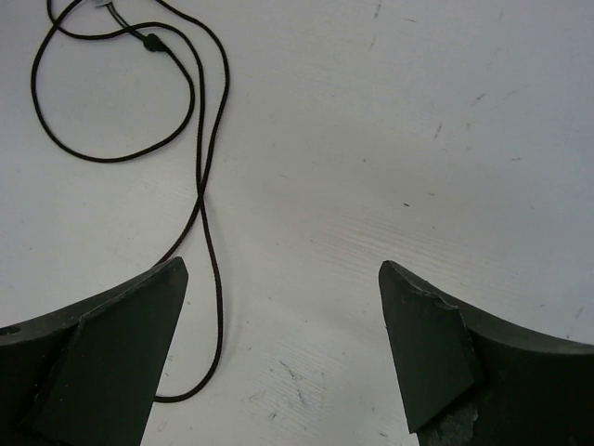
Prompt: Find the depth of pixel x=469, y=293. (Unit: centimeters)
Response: Approximately 27.0 centimeters.

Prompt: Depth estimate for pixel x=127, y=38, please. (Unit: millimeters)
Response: Approximately 389 millimeters.

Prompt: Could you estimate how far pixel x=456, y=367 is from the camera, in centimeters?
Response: Approximately 8.2 centimeters.

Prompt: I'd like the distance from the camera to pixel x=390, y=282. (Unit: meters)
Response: Approximately 0.139 meters.

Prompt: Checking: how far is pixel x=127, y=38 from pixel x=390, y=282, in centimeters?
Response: Approximately 40.2 centimeters.

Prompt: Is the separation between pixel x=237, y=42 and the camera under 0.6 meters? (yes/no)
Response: Yes.

